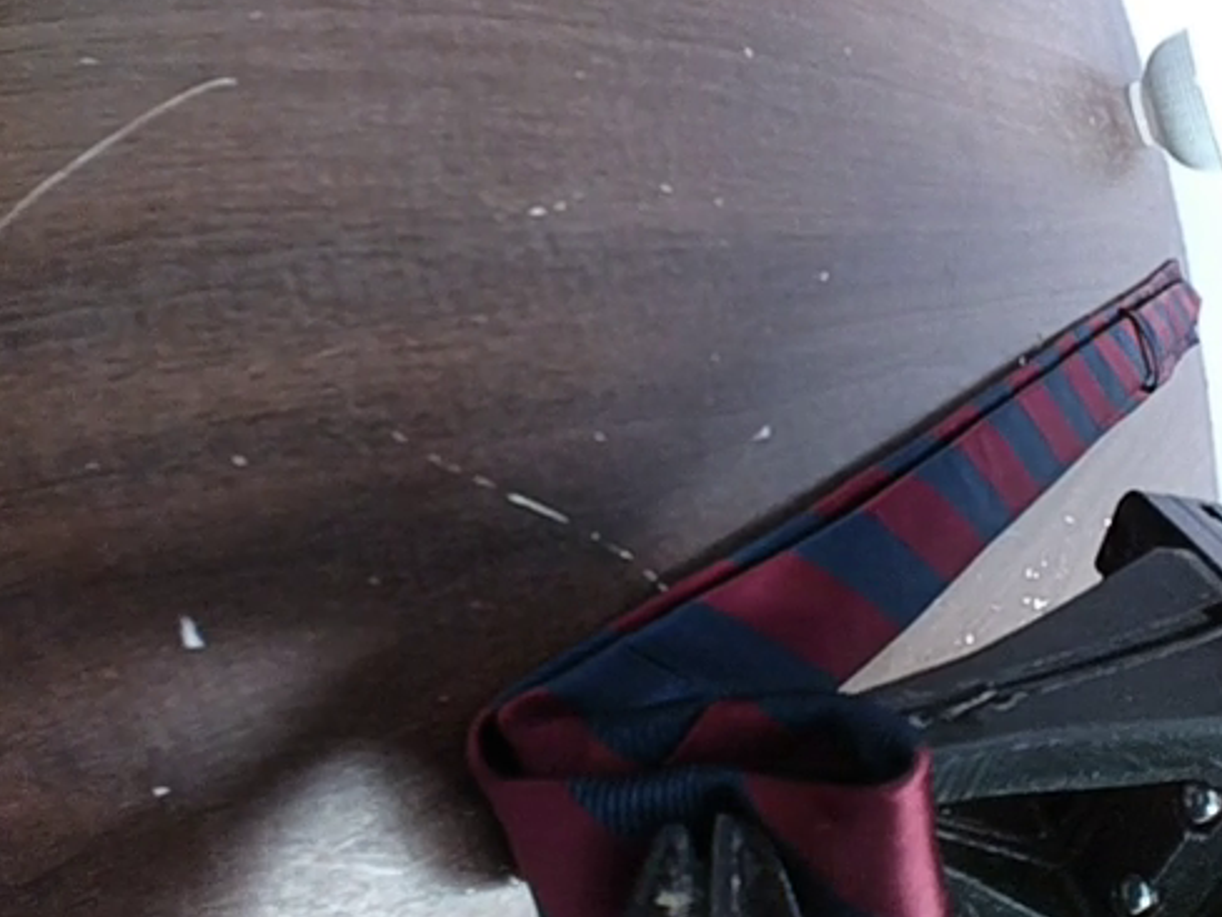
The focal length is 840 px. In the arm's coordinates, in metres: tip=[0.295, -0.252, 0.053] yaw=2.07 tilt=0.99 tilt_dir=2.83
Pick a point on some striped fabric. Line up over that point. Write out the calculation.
Striped fabric: at (704, 707)
Going straight down, the gripper lands at: (710, 855)
Error right in the image ≈ 0.006 m
Error up in the image ≈ 0.018 m
Image right, in the arm's axes = (cos(yaw), sin(yaw)) = (cos(2.07), sin(2.07)) = (-0.479, 0.878)
Image up, in the arm's axes = (-sin(yaw), cos(yaw)) = (-0.878, -0.479)
Move = error right × image right + error up × image up = 0.006 × (-0.479, 0.878) + 0.018 × (-0.878, -0.479) = (-0.019, -0.003) m
Target = tip + move = (0.295, -0.252) + (-0.019, -0.003) = (0.276, -0.255) m
Distance to move = √((-0.019)² + (-0.003)²) = 0.019 m
Lined up before moving (within 0.02 m)? 0.019 < 0.02, so yes
